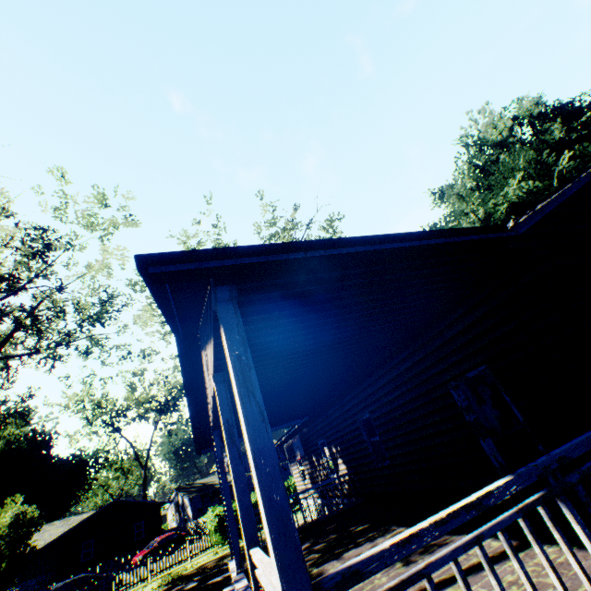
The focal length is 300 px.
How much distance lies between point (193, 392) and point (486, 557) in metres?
8.56

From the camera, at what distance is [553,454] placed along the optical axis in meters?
2.85

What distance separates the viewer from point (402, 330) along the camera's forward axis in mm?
6398

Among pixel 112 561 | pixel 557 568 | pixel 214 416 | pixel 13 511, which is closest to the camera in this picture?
pixel 557 568

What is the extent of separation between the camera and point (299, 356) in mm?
5680

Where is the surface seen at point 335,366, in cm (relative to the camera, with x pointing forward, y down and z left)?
(715, 171, -97)

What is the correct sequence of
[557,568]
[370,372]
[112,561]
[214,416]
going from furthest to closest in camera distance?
[112,561], [370,372], [214,416], [557,568]

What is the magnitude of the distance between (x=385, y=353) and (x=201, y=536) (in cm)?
2246

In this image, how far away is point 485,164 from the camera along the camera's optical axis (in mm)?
32031

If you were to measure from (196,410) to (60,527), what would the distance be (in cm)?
3909

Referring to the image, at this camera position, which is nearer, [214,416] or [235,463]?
[235,463]

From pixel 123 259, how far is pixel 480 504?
23043 millimetres

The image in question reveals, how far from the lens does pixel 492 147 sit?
30.4 meters

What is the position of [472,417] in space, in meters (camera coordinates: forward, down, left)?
(6.34, 2.63, -3.79)

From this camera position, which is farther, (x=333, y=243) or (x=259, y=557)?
(x=259, y=557)

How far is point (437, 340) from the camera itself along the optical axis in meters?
6.82

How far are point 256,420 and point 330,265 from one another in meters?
1.79

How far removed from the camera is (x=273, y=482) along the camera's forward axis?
2166 millimetres

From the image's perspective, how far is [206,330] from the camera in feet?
16.2

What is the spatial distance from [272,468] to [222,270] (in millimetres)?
1632

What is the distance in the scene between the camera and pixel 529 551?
3.67m

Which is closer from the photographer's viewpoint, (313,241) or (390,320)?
(313,241)

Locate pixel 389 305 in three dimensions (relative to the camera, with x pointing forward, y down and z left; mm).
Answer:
(4922, 161, -1561)
